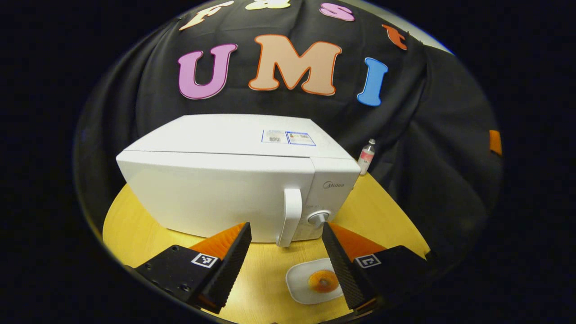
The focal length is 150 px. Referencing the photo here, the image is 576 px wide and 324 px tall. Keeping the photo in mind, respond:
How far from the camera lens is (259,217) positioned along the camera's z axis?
20.4 centimetres

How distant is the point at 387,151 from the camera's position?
68.1 cm

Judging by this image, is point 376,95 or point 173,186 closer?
point 173,186

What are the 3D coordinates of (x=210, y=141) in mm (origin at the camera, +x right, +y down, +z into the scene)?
(-113, -38, 185)

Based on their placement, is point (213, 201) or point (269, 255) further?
point (269, 255)

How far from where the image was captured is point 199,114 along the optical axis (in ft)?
1.758

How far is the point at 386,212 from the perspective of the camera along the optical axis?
0.372m

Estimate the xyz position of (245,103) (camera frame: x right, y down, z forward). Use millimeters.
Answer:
(-173, -283, 520)

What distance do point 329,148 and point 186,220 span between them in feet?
0.966

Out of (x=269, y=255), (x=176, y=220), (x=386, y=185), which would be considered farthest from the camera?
(x=386, y=185)

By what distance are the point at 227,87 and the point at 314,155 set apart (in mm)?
526

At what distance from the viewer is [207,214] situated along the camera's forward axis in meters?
0.192

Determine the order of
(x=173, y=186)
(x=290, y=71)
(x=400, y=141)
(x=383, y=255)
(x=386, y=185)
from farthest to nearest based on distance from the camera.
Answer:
(x=386, y=185)
(x=400, y=141)
(x=290, y=71)
(x=173, y=186)
(x=383, y=255)

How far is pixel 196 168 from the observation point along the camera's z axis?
14.1 centimetres

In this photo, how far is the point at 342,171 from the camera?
0.554 ft

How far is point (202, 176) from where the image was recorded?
149 mm

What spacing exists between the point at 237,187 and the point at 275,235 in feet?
0.505

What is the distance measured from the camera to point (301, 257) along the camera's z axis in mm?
255

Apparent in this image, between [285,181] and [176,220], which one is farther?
[176,220]

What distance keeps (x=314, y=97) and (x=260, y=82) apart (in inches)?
8.91

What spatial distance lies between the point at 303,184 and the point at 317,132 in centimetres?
14.5

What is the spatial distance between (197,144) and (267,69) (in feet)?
1.488

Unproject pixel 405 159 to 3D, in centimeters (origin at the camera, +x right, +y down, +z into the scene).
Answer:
(67.7, -3.5, 62.2)
